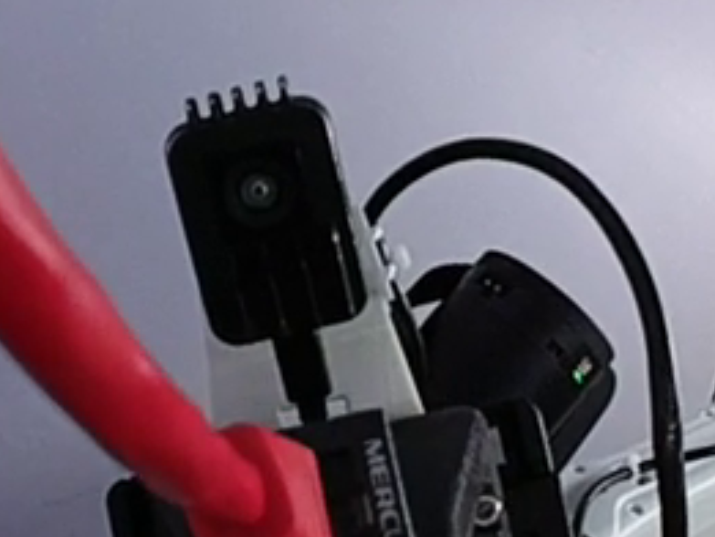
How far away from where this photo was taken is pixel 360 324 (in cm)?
20.4

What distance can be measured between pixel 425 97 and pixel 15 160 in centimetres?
29.2

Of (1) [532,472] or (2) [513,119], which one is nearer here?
(1) [532,472]

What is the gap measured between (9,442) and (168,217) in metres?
0.20

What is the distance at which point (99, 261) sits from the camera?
2.044 ft

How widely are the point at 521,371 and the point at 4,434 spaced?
1.518 feet

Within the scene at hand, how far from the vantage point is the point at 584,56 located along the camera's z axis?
67.6cm

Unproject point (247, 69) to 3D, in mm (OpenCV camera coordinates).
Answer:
(-75, -136, 629)

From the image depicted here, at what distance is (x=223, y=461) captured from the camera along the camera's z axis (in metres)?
0.06

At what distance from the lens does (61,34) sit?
23.67 inches

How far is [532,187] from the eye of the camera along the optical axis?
2.220 feet

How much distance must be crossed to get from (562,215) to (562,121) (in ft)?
0.23

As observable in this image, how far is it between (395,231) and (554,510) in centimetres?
46.1

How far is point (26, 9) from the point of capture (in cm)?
59.5

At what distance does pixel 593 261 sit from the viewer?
2.267ft

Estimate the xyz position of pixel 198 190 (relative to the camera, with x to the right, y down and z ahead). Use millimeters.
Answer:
(-34, -16, 195)

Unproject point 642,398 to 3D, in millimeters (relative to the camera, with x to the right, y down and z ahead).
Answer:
(223, 104, 709)

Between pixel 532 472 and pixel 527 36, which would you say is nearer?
pixel 532 472

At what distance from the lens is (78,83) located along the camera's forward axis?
0.61 m

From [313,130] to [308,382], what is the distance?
2.19 inches
